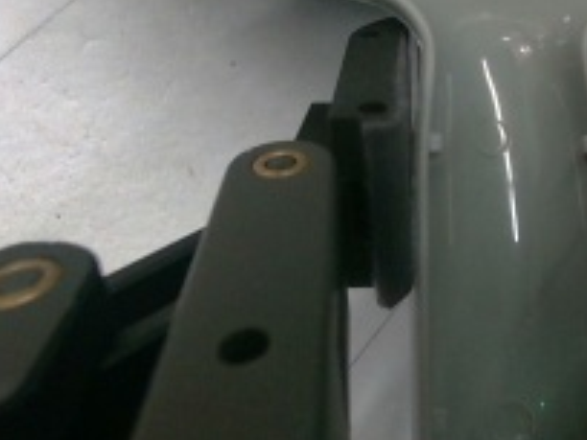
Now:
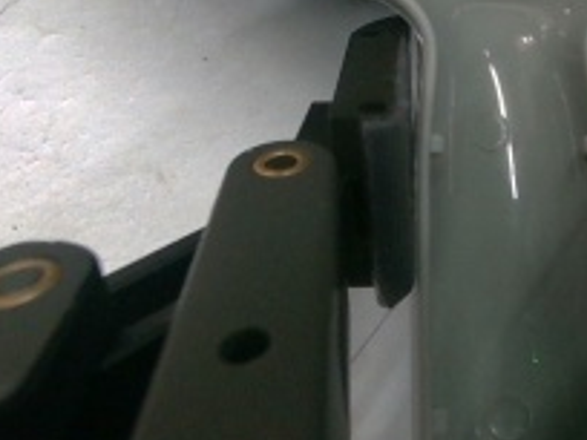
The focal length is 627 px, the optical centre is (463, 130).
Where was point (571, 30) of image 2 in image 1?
[569, 37]
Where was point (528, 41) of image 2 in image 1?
[525, 50]
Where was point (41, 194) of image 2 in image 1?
[82, 186]
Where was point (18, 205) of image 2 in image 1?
[61, 196]
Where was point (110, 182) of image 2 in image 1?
[145, 176]
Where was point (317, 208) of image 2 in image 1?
on the gripper
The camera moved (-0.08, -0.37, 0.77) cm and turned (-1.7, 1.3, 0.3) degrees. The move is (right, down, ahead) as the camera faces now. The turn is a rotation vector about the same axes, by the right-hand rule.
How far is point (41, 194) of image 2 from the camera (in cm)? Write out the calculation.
Same point in image 1: (82, 186)
Lens distortion: small
Without the rotation = (82, 186) rotated by (1.7, -1.3, -0.3) degrees = (63, 170)
Disparity in y = 170 − 194 = -24 px
Pixels from centre = 170 − 130 = 40 px
Depth = (focal length × move down − pixels from centre × move ahead) / disparity = (627 × (-0.37) − 40 × 0.77) / (-24) = (-231.99 − 30.8) / (-24) = -262.79 / (-24) = 10.9 cm
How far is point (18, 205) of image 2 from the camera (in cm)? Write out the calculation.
Same point in image 1: (61, 196)
Lens distortion: small
Without the rotation = (61, 196) rotated by (1.7, -1.3, -0.3) degrees = (42, 180)
Disparity in y = 180 − 205 = -25 px
Pixels from centre = 180 − 130 = 50 px
Depth = (focal length × move down − pixels from centre × move ahead) / disparity = (627 × (-0.37) − 50 × 0.77) / (-25) = (-231.99 − 38.5) / (-25) = -270.49 / (-25) = 10.8 cm
